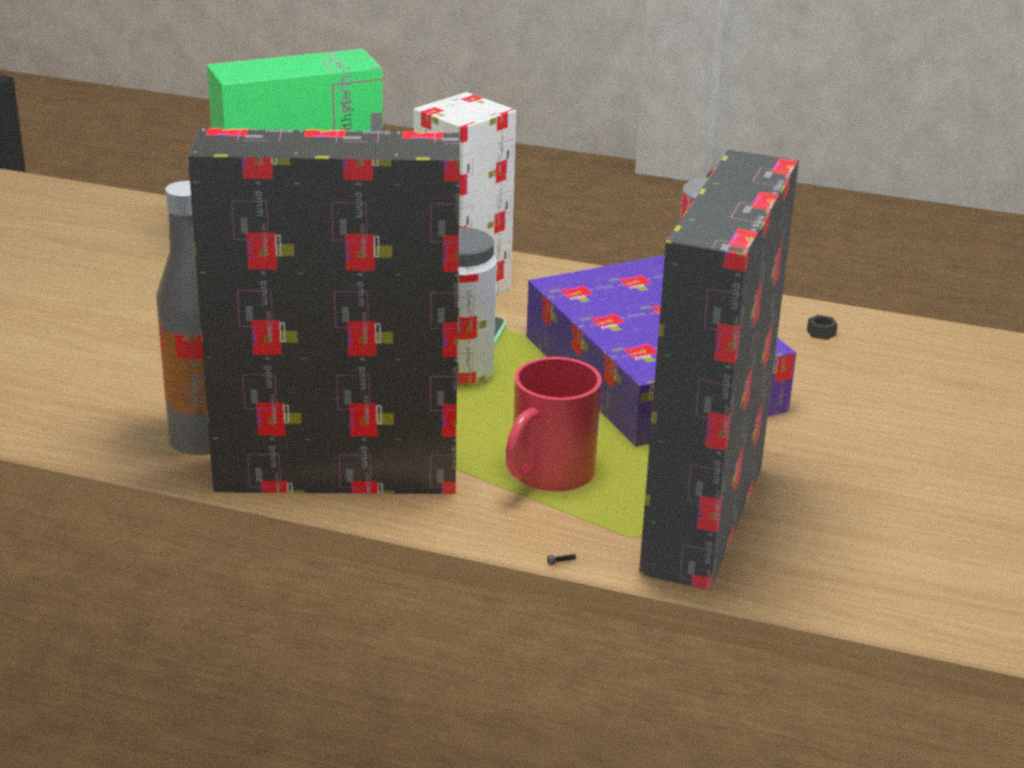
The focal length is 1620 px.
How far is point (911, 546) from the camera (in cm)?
128.8
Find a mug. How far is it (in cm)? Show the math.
Position in the image: (554, 426)
Edges: (548, 490), (557, 357)
Span in the image = √((557 − 548)² + (490 − 357)²) = 133 px
Real span ≈ 11.2 cm
Distance from the camera = focal length × real span / span in the image = 1620 × 11.2 / 133 = 136.4 cm
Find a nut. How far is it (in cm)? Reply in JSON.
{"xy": [822, 327], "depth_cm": 158.5}
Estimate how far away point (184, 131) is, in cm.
459.9
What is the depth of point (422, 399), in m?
1.288
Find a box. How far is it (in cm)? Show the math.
Position in the image: (328, 308)
Edges: (321, 492), (324, 130)
Span in the image = √((324 − 321)² + (492 − 130)²) = 362 px
Real span ≈ 29.8 cm
Distance from the camera = focal length × real span / span in the image = 1620 × 29.8 / 362 = 133.4 cm
